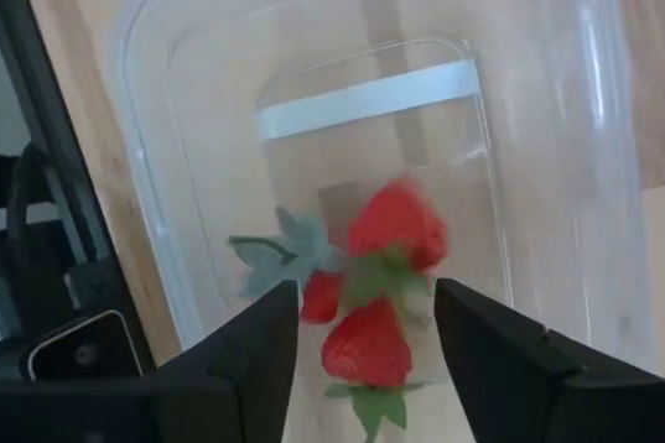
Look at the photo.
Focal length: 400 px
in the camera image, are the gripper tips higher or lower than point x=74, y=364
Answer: Higher.
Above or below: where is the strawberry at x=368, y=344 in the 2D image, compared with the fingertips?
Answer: Below.
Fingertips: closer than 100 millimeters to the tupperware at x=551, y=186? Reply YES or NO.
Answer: YES
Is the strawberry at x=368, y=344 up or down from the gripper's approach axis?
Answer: Down.
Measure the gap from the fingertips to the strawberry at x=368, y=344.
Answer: Roughly 35 millimeters.
